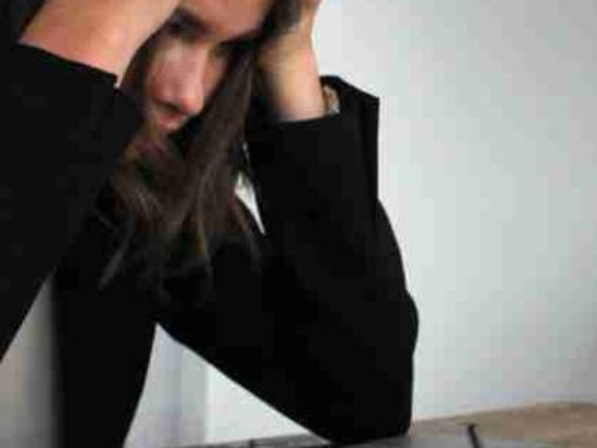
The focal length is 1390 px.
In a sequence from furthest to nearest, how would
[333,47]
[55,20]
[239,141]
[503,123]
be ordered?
[503,123] → [333,47] → [239,141] → [55,20]

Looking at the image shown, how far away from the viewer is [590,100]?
2.14 meters

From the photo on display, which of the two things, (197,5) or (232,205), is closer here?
(197,5)

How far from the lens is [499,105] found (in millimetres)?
1932

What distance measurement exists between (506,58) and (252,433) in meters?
0.70

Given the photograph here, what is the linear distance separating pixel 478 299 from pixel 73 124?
47.1 inches

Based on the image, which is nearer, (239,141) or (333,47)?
(239,141)

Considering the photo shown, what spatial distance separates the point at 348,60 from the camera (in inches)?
63.9

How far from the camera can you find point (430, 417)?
179cm

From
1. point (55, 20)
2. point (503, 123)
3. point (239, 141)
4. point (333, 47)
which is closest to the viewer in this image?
point (55, 20)

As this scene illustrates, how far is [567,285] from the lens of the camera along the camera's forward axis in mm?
2137

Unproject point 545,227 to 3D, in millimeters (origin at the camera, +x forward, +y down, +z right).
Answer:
(2051, 6, 366)

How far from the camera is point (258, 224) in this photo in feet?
3.97

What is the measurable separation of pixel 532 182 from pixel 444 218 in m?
0.26

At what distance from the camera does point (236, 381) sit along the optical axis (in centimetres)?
127

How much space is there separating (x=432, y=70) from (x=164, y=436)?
616 mm

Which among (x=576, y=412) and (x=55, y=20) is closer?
(x=55, y=20)

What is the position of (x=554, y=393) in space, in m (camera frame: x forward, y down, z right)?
(2.15, 0.26, 0.40)

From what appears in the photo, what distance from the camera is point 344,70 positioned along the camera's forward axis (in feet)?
5.30

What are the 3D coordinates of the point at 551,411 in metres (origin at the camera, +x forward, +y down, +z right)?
(1.64, 0.22, 0.30)

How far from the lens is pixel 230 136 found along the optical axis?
1.05m

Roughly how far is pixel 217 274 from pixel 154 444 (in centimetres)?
31

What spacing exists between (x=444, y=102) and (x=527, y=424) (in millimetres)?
503
